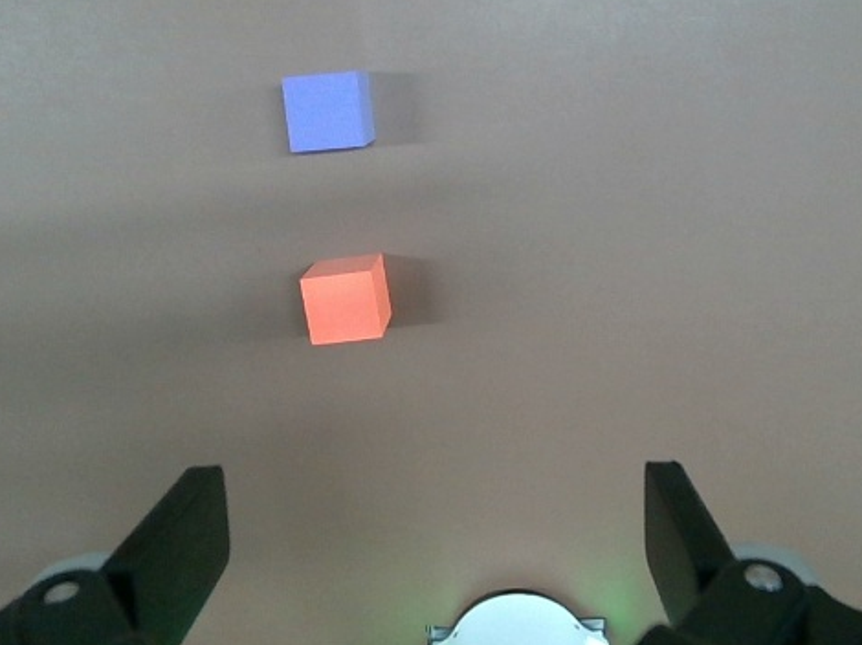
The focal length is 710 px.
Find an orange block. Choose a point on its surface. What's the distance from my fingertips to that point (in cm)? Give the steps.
Where the fingertips would meet: pixel (436, 475), depth ≈ 16.4 cm
Orange block: pixel (345, 288), depth ≈ 60.2 cm
Ahead = object depth - fingertip depth = 60.2 - 16.4 = 43.8 cm
Right of the fingertips ≈ -10.6 cm
Down from the fingertips ≈ 0.1 cm
Total distance = √(ahead² + right² + down²) = √(43.8² + (-10.6)² + 0.1²) = 45.1 cm
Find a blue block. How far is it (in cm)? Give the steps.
Location: (329, 105)
Edges: (286, 115), (370, 108)
Size in pixels = √((370 - 286)² + (115 - 108)²) = 84 px
Real size ≈ 6.7 cm
Distance from the camera = focal length × real size / size in pixels = 710 × 6.7 / 84 = 56.6 cm
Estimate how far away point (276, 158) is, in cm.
63.8
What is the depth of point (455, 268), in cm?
65.7
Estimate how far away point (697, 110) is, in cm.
62.4
